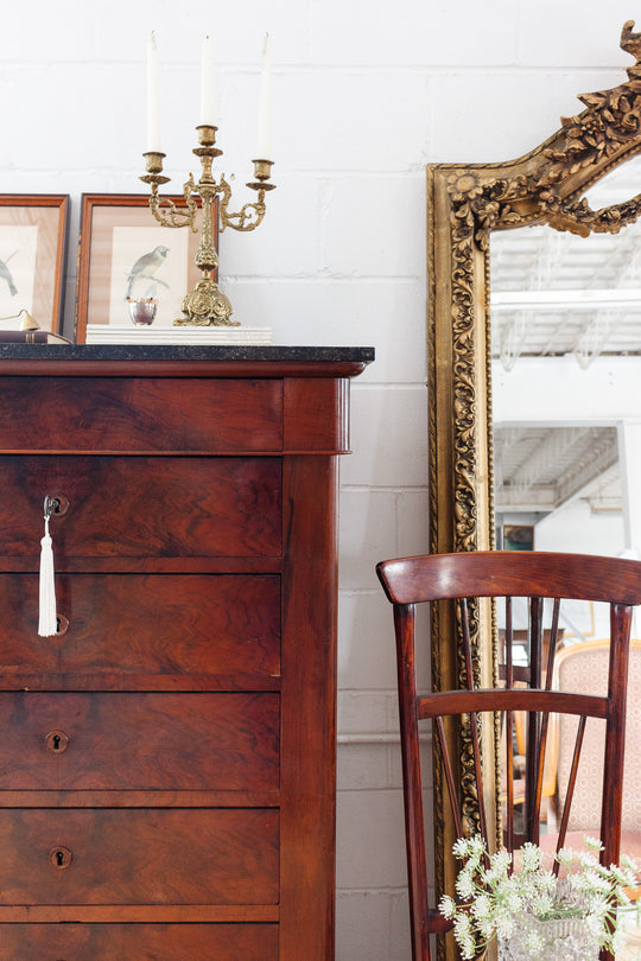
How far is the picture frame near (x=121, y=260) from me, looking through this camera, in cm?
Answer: 226.2 cm
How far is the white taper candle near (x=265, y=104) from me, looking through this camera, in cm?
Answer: 198.1 cm
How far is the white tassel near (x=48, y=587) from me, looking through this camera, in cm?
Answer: 172.0 cm
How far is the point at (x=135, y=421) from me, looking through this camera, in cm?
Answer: 174.7 cm
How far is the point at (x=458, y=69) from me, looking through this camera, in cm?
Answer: 229.3 cm
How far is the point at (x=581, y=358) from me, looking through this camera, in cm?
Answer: 222.4 cm
